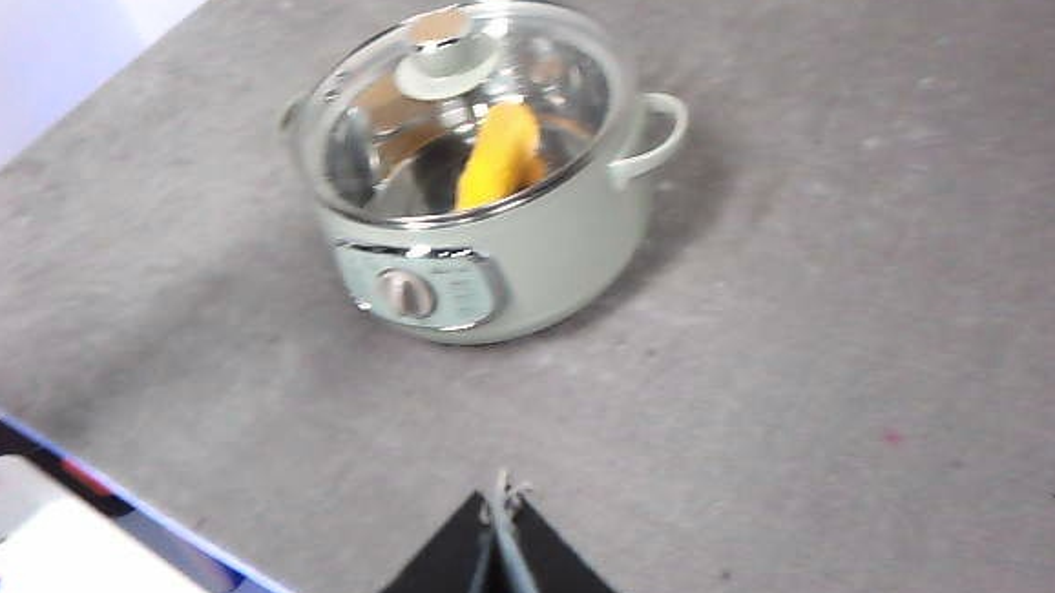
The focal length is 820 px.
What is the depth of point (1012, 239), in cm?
55.4
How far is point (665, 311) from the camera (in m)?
0.583
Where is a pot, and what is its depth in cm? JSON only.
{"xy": [382, 135], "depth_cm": 63.2}
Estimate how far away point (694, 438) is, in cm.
51.7
